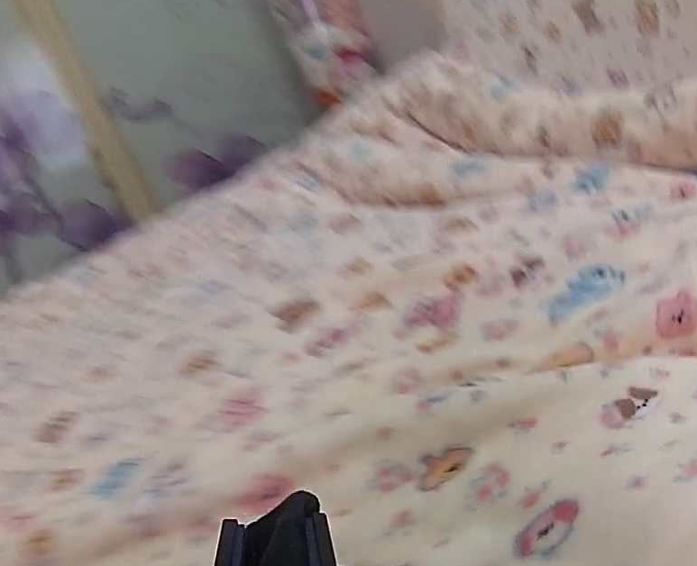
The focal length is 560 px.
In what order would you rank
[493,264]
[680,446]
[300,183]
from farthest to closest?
[300,183], [493,264], [680,446]

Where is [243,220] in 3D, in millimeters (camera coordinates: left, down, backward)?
(144, -90, -770)

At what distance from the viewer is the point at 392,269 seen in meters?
0.432

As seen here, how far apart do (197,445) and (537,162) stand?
0.392 metres

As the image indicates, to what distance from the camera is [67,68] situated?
1697 millimetres

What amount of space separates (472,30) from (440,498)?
0.727 meters

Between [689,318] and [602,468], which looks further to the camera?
[689,318]

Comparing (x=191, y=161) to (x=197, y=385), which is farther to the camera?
(x=191, y=161)

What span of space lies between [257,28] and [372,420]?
191.6 cm

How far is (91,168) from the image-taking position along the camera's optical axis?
5.949 ft

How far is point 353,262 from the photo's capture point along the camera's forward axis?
484 mm

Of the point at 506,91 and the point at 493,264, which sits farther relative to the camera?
the point at 506,91

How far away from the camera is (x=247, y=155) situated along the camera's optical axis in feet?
6.501

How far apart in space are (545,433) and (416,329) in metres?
0.132

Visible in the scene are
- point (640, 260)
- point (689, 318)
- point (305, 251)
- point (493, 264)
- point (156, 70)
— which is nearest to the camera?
point (689, 318)

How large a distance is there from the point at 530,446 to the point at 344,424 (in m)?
0.102

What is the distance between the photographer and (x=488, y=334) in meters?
0.293

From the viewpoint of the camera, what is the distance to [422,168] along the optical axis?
2.001 feet

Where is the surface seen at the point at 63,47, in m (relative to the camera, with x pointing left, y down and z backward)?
(0.955, -0.891, -1.672)

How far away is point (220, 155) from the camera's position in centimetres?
195.0

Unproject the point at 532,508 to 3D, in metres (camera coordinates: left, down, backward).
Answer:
(-0.072, 0.081, -0.189)

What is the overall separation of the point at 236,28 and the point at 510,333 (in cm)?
189.4

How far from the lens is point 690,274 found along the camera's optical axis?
0.246m
